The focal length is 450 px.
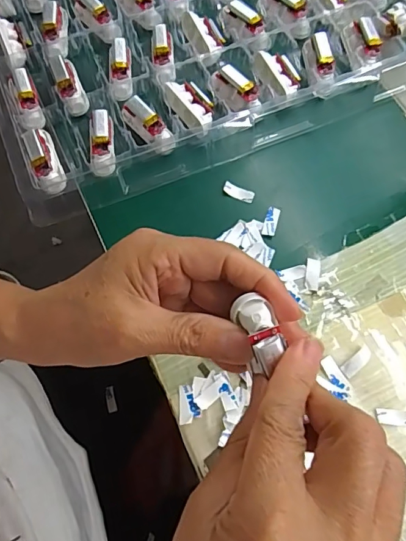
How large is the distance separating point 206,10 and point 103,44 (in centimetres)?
10.8

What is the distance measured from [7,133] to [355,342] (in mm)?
327

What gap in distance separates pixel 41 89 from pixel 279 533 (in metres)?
0.418

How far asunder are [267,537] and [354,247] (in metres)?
0.269

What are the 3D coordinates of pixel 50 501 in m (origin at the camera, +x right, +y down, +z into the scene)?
(-0.122, 0.179, 0.356)

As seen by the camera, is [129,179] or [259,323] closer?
[259,323]

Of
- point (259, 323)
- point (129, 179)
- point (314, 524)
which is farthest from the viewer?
point (129, 179)

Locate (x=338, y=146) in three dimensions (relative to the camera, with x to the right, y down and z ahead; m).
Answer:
(0.118, -0.113, 0.403)

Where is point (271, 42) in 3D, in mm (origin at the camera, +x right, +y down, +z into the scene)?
(63, -221, 422)

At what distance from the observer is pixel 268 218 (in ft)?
1.237

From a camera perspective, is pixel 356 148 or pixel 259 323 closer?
pixel 259 323

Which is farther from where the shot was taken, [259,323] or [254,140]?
[254,140]

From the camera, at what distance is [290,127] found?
402 millimetres

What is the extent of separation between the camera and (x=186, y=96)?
0.398 metres

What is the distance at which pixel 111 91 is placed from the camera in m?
0.384

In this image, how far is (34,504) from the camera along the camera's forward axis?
34.5 cm

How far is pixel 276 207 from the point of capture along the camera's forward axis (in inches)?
15.01

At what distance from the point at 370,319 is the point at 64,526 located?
286 mm

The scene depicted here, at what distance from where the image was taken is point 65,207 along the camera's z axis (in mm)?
364

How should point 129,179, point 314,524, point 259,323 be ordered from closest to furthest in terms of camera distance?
point 314,524 < point 259,323 < point 129,179

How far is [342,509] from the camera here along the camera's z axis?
159mm

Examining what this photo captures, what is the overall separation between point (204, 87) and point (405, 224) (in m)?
0.213

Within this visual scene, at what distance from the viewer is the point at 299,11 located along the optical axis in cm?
42.7
